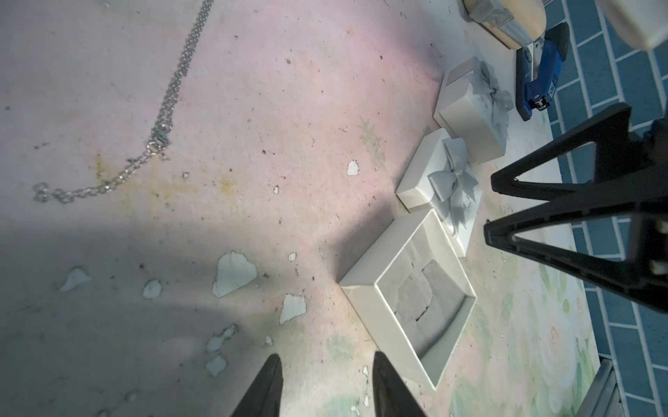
Starting at the middle of the photo, does the path to the grey satin bow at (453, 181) head away from or towards the left border?
Answer: away from
Which edge of the photo, right or left, is the grey satin bow farther from?
Answer: left
